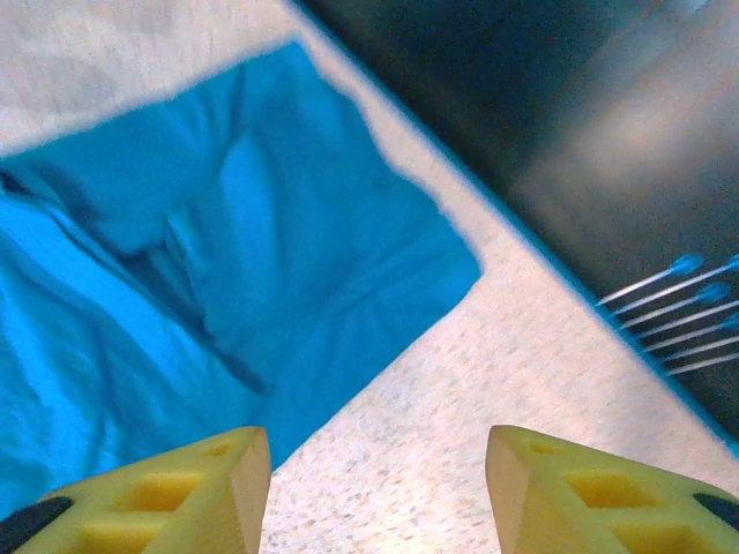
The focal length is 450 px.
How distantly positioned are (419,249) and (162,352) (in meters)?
0.196

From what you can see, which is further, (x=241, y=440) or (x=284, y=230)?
(x=284, y=230)

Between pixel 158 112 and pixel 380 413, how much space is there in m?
0.262

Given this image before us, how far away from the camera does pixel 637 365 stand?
455mm

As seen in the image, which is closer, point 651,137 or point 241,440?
point 241,440

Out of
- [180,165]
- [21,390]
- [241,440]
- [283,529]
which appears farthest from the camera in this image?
[180,165]

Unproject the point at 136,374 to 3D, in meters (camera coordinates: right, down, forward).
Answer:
(-0.130, 0.051, 0.248)

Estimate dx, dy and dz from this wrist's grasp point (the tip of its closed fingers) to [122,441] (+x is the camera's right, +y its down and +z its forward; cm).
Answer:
(-13.0, 4.9, 14.0)

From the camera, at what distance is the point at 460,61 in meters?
0.408

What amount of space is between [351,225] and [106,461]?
206 mm

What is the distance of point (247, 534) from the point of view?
79 millimetres

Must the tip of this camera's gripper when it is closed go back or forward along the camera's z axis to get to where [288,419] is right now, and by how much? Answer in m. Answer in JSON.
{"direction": "forward", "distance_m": 0.181}

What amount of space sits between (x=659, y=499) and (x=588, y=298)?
1.489ft

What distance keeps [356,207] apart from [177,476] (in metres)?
0.283

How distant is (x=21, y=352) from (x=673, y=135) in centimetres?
46.0

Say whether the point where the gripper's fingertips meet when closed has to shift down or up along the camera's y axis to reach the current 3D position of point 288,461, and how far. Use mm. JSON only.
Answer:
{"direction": "down", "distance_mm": 74}

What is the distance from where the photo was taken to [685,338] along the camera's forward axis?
1.477 ft

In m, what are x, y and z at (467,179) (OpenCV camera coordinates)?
(0.097, -0.104, 0.458)

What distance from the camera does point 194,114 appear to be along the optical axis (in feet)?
1.066

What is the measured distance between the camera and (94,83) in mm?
312

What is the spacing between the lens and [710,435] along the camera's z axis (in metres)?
0.464

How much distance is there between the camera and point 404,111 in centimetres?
46.0

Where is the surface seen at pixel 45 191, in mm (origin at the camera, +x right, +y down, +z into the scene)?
(-181, -50, 248)

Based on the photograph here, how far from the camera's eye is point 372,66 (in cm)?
45.8

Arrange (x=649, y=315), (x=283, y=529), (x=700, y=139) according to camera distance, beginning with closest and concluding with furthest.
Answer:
(x=283, y=529), (x=700, y=139), (x=649, y=315)

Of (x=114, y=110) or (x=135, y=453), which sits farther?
(x=114, y=110)

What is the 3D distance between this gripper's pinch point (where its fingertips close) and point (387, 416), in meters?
0.227
